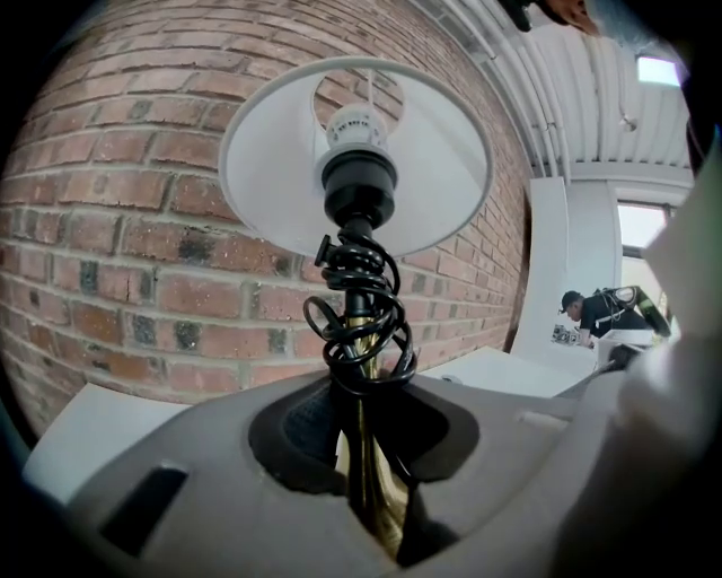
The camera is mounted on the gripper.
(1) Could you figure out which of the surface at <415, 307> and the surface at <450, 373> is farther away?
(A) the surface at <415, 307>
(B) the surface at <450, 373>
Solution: B
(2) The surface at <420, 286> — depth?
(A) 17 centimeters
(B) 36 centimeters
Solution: B
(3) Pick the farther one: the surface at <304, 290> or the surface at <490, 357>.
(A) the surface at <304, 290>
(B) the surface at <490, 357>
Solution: B
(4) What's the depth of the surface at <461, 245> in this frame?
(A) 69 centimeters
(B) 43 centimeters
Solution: B
